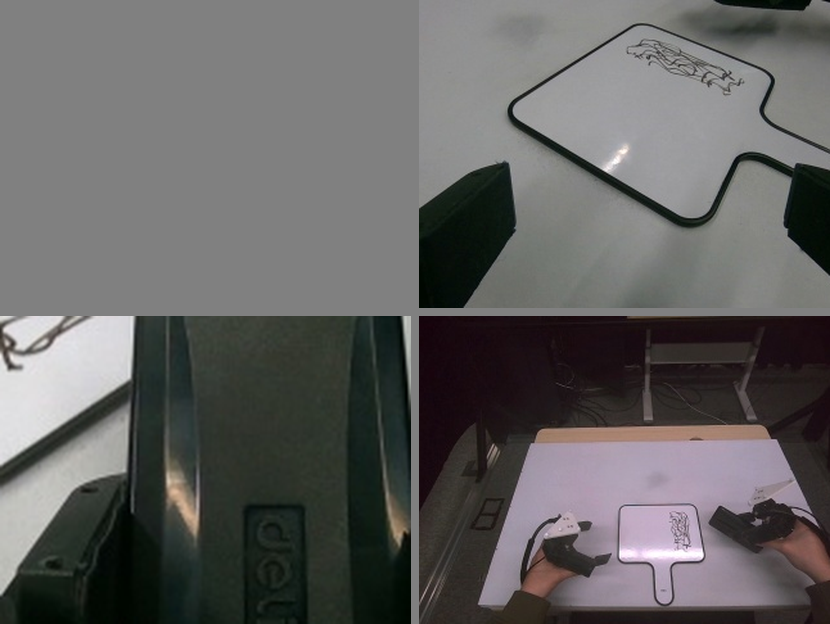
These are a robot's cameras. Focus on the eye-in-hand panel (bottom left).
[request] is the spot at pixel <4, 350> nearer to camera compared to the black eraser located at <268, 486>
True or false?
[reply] False
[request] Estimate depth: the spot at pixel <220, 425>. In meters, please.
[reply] I'd say 0.083 meters.
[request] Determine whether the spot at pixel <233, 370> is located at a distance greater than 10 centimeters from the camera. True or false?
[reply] False
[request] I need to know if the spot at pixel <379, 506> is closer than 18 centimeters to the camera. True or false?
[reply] True
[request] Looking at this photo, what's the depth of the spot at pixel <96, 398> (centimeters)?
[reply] Depth: 16.9 centimeters.
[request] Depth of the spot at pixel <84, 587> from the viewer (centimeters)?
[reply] About 6.3 centimeters.
